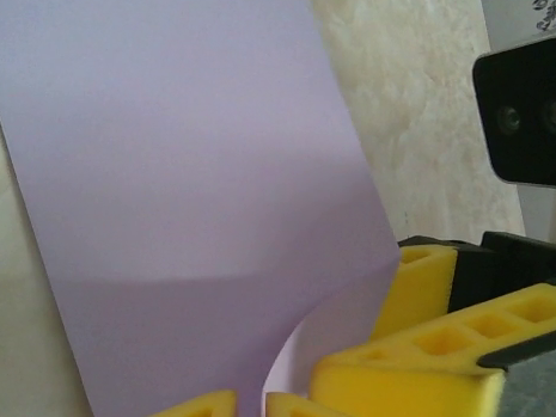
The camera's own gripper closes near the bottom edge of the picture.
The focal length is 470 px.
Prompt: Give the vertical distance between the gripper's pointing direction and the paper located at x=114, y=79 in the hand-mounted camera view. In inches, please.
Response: 2.2 in up.

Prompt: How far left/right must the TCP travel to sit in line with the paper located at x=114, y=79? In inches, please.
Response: 1.6 in to the left.

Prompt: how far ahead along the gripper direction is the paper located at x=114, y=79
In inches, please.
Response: About 3.0 in.

